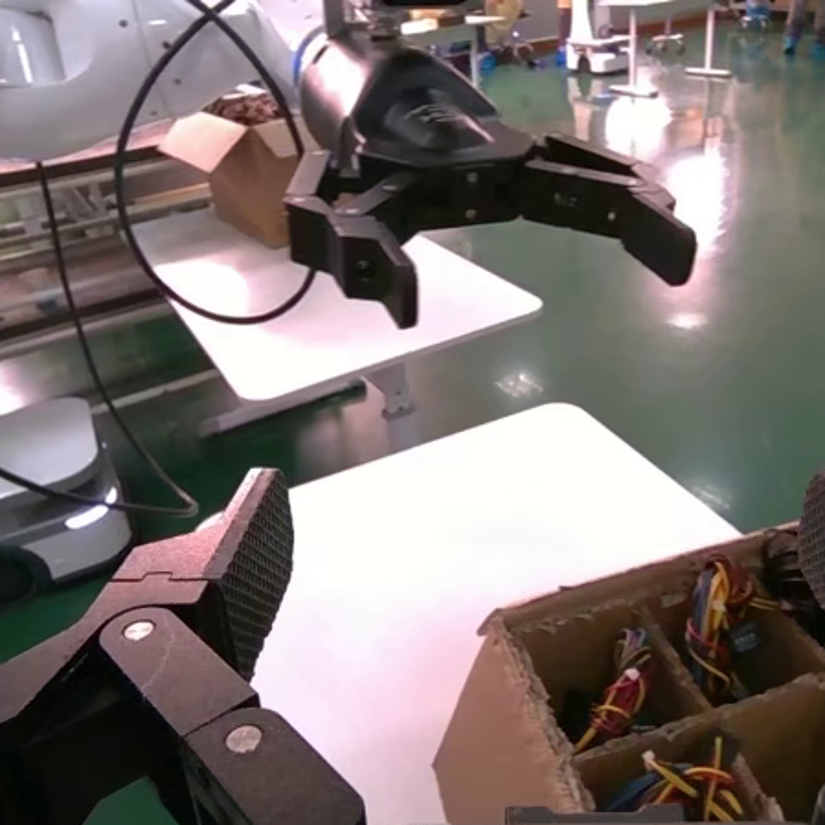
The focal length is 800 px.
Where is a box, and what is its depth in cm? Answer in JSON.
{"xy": [243, 155], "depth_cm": 198.8}
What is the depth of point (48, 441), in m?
2.032
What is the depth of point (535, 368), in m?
2.636
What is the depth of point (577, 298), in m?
3.072
